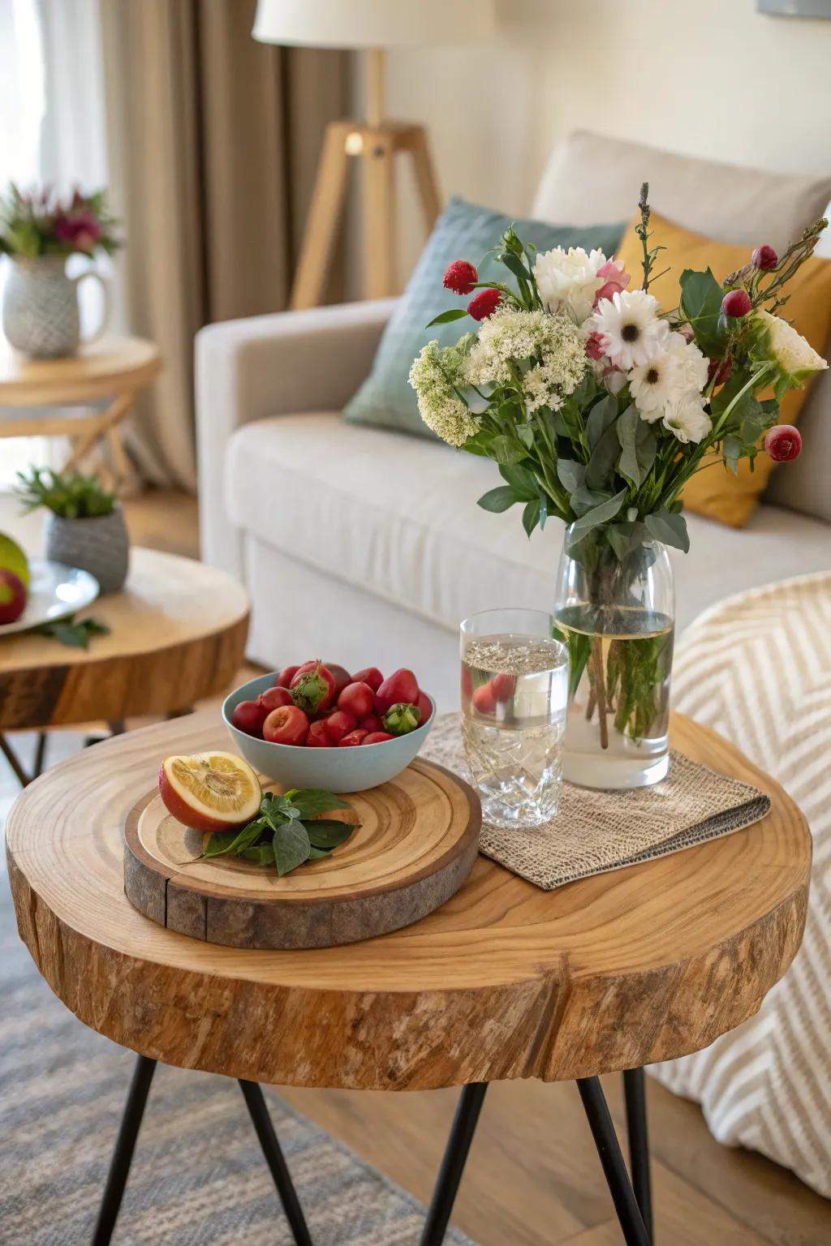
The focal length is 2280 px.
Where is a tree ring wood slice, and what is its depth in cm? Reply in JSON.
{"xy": [316, 892], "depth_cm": 148.1}
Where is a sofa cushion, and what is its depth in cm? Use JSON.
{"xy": [431, 300], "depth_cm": 294.4}
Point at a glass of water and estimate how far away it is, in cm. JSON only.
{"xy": [514, 714], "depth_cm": 159.5}
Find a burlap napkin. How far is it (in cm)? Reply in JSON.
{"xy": [609, 818], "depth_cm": 164.9}
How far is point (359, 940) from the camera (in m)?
1.488
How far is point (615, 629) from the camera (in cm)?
164.4
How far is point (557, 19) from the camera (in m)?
3.499
